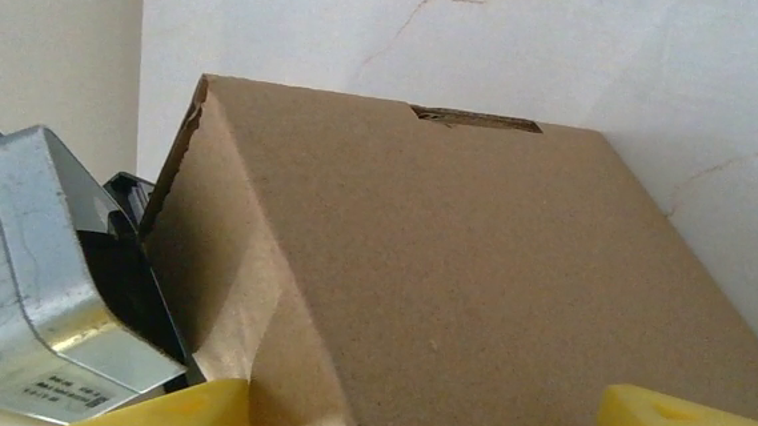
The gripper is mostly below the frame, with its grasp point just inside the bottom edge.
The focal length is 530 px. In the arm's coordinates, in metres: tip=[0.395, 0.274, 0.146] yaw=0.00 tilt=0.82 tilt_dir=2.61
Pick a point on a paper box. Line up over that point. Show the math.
Paper box: pixel (453, 274)
Going straight down, the gripper lands at: (431, 406)
Error right in the image ≈ -0.005 m (as if seen from straight overhead; perspective puts the point's pixel right of the landing spot)
Error up in the image ≈ 0.022 m
Image right, in the arm's axes = (cos(yaw), sin(yaw)) = (cos(0.00), sin(0.00)) = (1.000, 0.000)
Image up, in the arm's axes = (-sin(yaw), cos(yaw)) = (0.000, 1.000)
Move = error right × image right + error up × image up = -0.005 × (1.000, 0.000) + 0.022 × (0.000, 1.000) = (-0.005, 0.022) m
Target = tip + move = (0.395, 0.274) + (-0.005, 0.022) = (0.390, 0.296) m
Distance to move = √((-0.005)² + 0.022²) = 0.023 m
Lined up before moving (within 0.02 m)? 0.023 ≥ 0.02, so no
